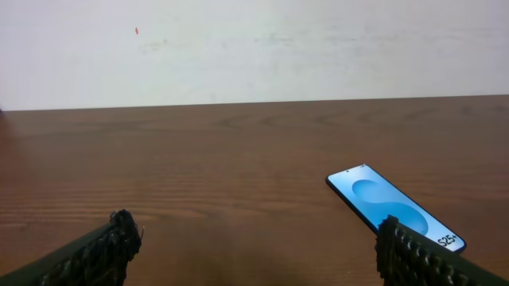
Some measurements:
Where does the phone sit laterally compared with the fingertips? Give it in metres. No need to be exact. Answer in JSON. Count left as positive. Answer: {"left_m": -0.15}
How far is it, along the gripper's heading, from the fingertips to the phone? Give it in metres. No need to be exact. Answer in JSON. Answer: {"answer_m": 0.20}
